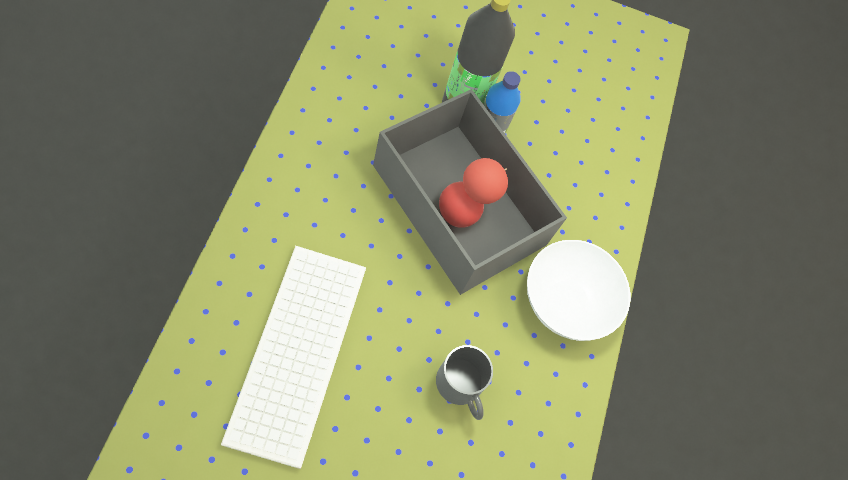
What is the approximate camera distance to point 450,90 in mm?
1502

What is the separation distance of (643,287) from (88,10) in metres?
1.77

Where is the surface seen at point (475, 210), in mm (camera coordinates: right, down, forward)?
(92, -53, 1398)

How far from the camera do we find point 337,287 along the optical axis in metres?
1.36

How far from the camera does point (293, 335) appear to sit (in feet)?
4.30

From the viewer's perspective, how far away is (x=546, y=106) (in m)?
1.61

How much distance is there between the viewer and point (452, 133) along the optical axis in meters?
1.54

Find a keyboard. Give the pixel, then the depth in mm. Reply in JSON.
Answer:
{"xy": [295, 358], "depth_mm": 1298}

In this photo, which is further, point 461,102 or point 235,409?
point 461,102

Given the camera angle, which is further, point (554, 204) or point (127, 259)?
point (127, 259)

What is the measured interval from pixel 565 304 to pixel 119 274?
115.7 cm

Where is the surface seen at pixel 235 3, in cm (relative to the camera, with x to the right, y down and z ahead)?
(-56.8, -71.2, 236.4)

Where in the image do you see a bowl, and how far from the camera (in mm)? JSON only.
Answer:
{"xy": [578, 290], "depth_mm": 1442}

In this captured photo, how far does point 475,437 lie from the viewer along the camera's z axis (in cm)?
130.6

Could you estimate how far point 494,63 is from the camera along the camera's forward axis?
1389 mm

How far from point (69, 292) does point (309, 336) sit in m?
0.92

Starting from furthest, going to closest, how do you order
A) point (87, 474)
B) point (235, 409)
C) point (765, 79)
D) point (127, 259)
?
point (765, 79) → point (127, 259) → point (87, 474) → point (235, 409)

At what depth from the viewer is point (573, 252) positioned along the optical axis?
1436 millimetres

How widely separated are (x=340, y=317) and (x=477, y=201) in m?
0.31
